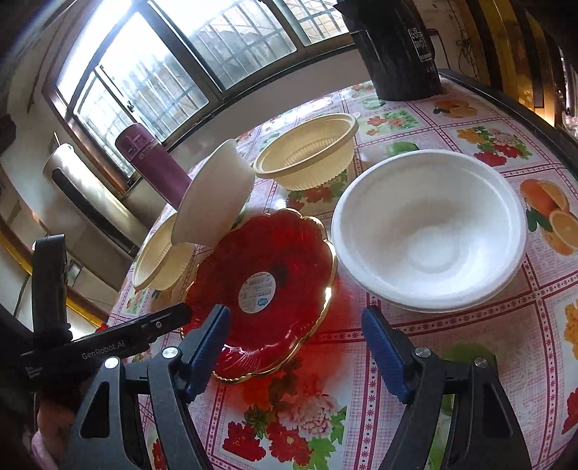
In this image, is the red plate at (289, 246) over 330 mm away from the camera? Reply YES or NO. -> NO
In terms of distance to the camera, which is greater: the spot at (277, 80) or the spot at (263, 233)? -> The spot at (277, 80)
Please report the distance between the lens and the spot at (230, 243). Answer in millimeters. -> Approximately 233 mm
